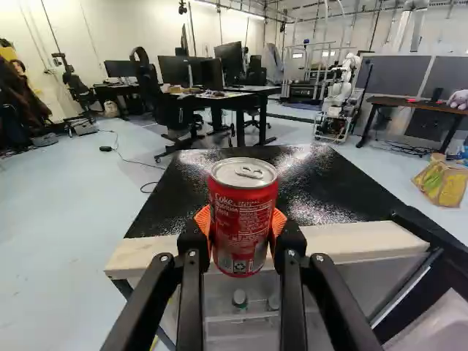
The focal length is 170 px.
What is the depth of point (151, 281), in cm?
10.6
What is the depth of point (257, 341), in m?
0.56
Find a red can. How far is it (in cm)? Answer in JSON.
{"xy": [243, 183], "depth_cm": 13.4}
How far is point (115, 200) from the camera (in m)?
1.61
